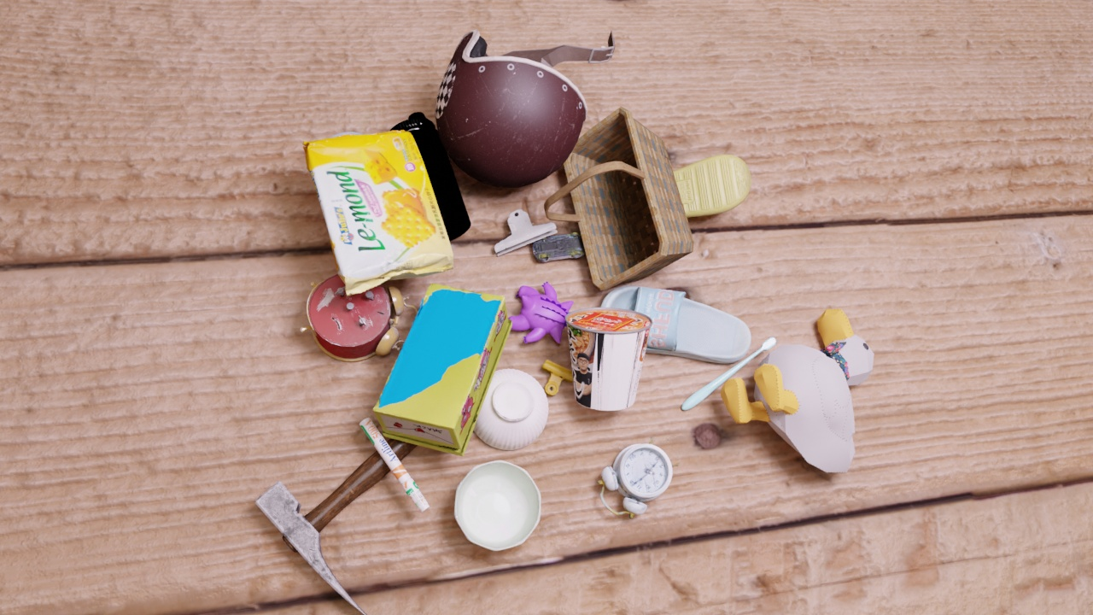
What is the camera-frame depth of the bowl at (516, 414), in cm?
111.2
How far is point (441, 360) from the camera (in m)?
1.04
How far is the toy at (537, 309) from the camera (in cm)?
117.2
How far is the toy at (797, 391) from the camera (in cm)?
116.5
